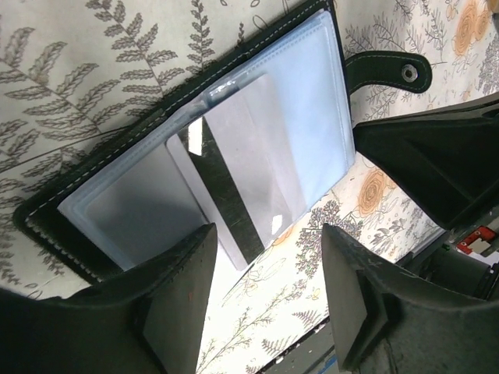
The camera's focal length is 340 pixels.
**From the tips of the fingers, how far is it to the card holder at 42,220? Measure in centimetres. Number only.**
8.4

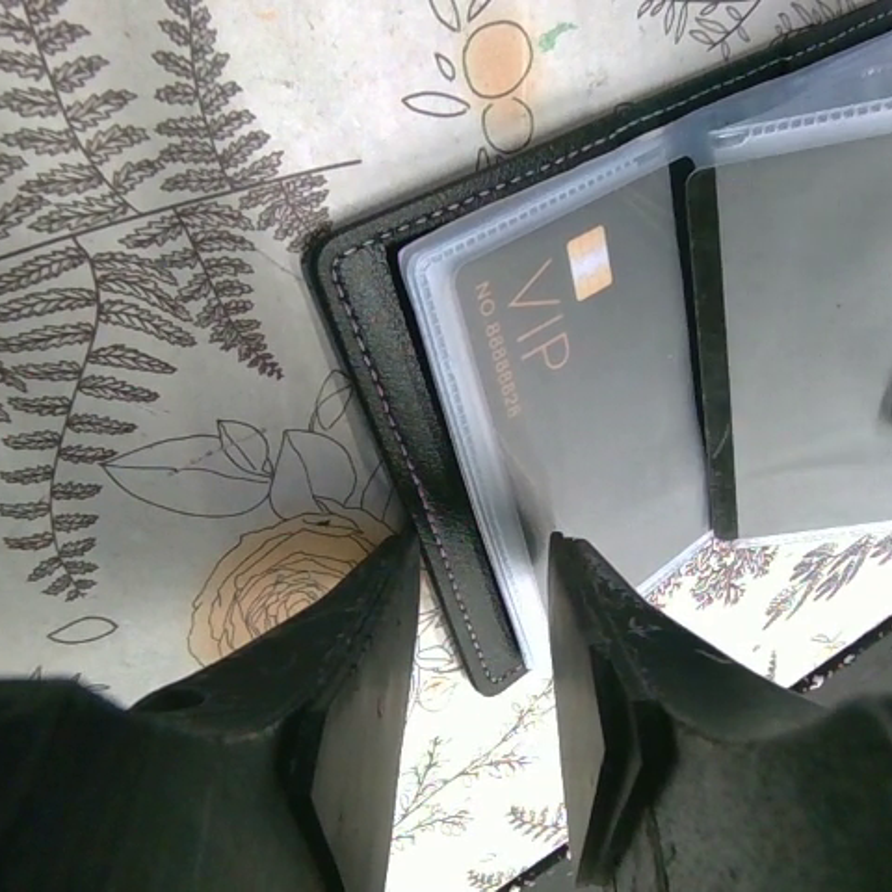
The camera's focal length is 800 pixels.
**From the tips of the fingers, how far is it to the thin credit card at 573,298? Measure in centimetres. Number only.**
4.9

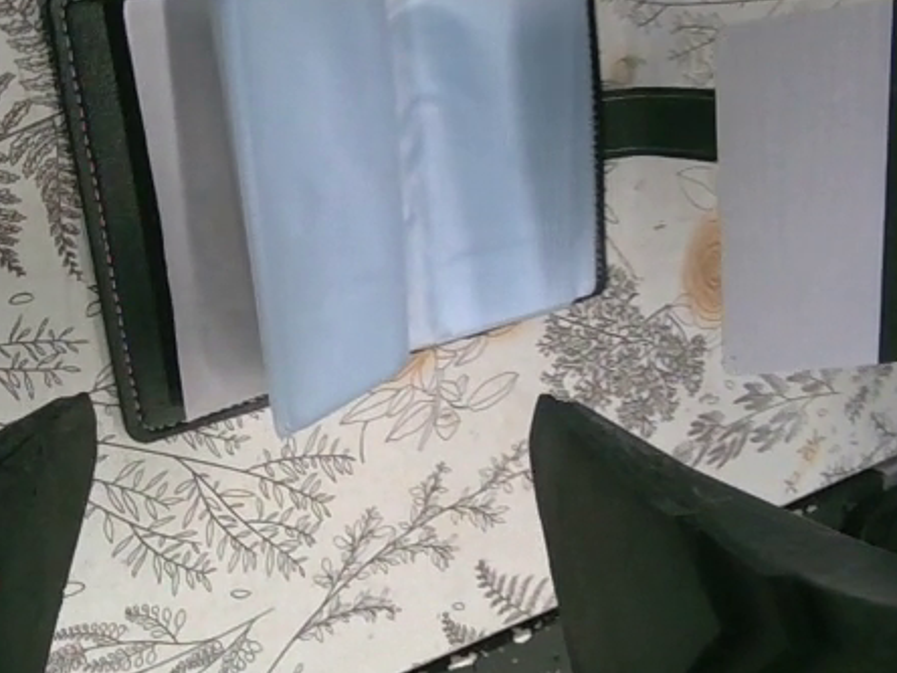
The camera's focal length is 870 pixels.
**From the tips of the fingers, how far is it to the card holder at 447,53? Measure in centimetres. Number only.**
12.3

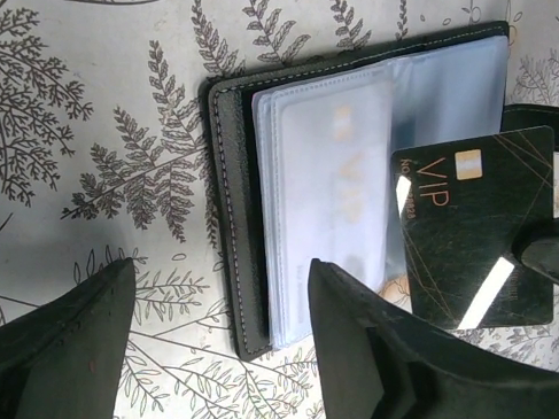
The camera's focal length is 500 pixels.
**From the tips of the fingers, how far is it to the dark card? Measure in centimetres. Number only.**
10.4

